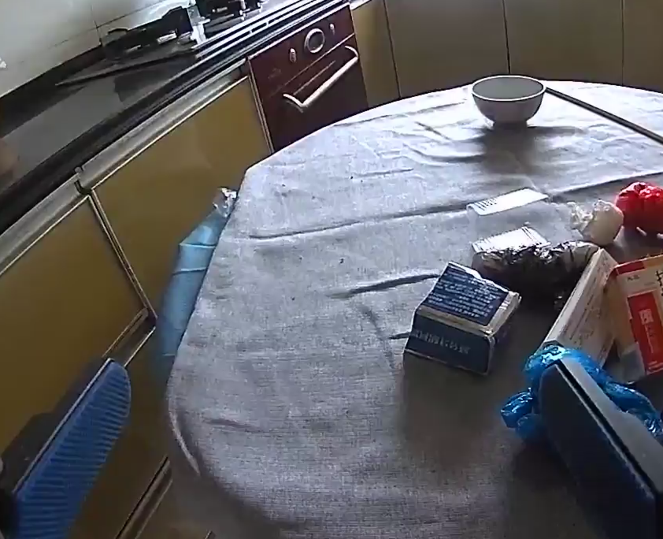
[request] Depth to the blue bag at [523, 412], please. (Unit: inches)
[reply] 11.5 inches
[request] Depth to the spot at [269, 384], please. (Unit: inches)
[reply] 15.5 inches
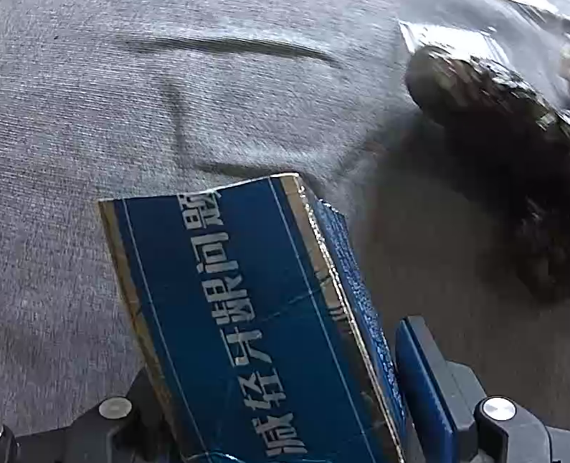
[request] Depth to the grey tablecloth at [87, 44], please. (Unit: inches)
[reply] 7.5 inches
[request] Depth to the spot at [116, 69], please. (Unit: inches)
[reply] 7.3 inches
